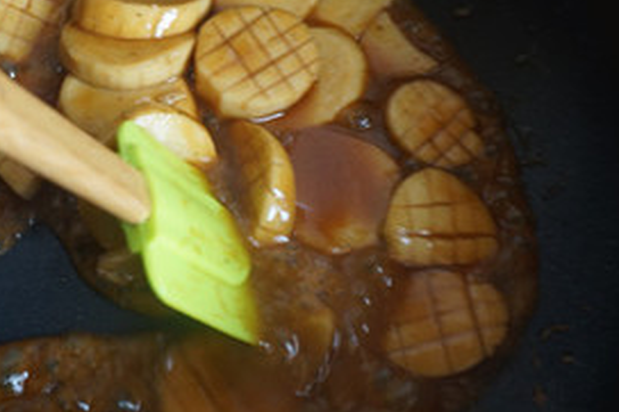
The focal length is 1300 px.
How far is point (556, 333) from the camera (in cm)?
29.8
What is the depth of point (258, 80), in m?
0.320
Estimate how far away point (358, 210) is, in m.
0.313
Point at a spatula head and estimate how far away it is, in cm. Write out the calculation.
Location: (190, 240)
Edges: (130, 124), (249, 342)
Size in pixels = √((249 − 130)² + (342 − 124)²) = 248 px
Real size ≈ 5.6 cm
Depth = focal length × real size ÷ size in pixels = 1300 × 5.6 ÷ 248 = 29.4 cm
